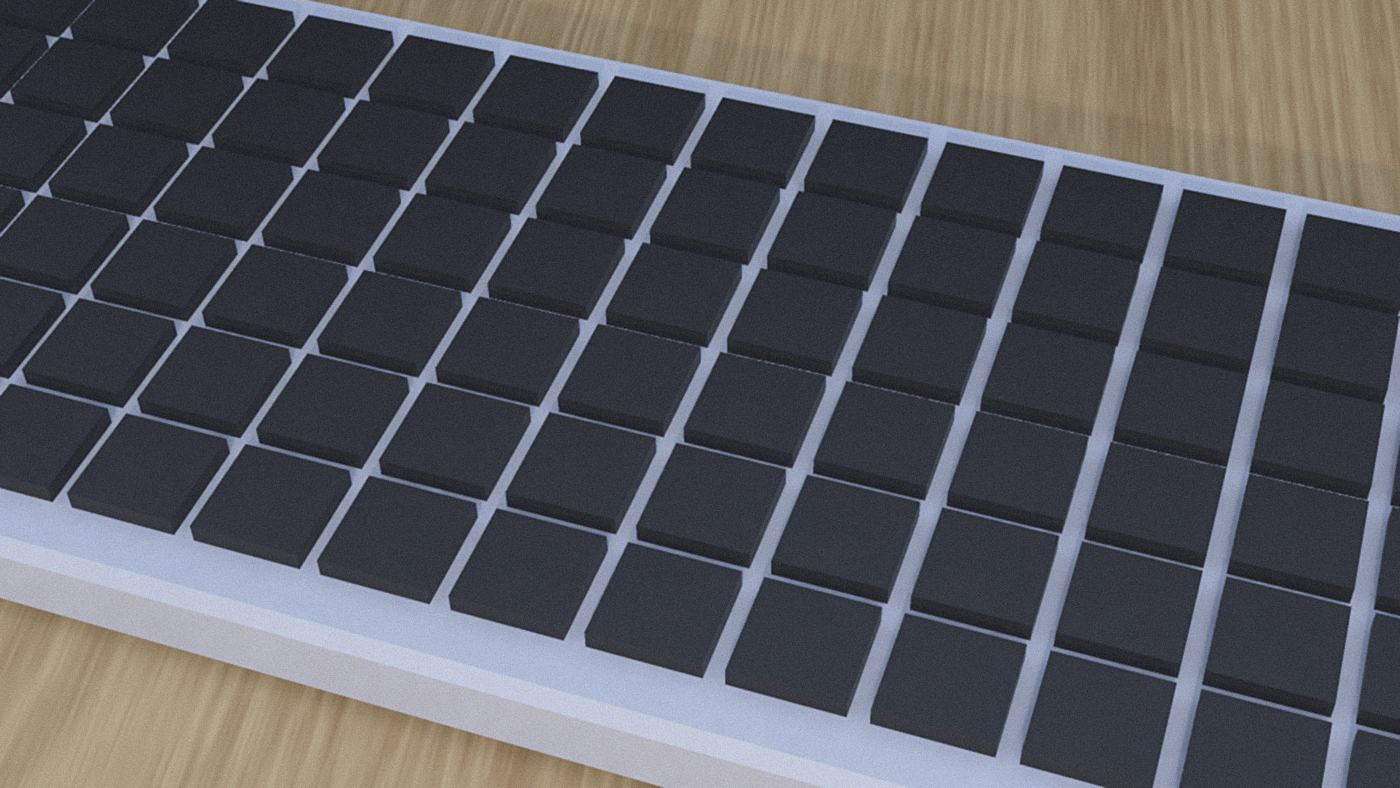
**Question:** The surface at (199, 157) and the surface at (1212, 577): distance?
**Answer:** 17.2 cm

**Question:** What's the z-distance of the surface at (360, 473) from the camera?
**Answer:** 29.1 cm

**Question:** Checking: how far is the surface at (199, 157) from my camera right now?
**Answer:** 33.6 cm

